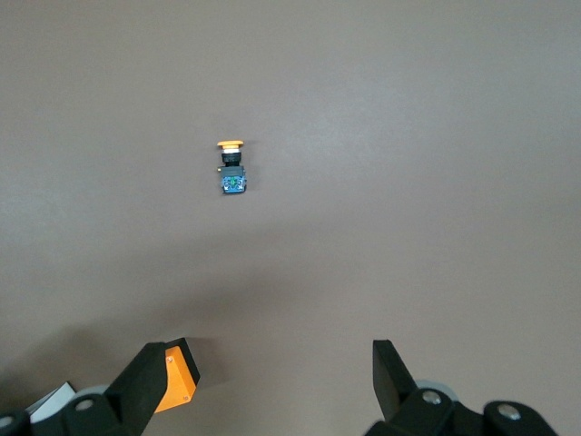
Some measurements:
Guess how far the surface at x=536, y=222 is from the lens. Use mm. 562 millimeters
Where along the depth axis is the surface at x=522, y=412, counting from the camera (mm)? 93 millimeters
is the surface at x=289, y=288 further away than 400 millimeters from cam yes
depth from camera for the surface at x=211, y=387
Use mm. 588 millimeters
What is the depth value of the surface at x=390, y=317 (mm)? 578 millimeters
i need the depth for the surface at x=157, y=310
Use mm. 569 millimeters
need distance the surface at x=289, y=288 to the surface at x=335, y=286
Use mm. 75 millimeters
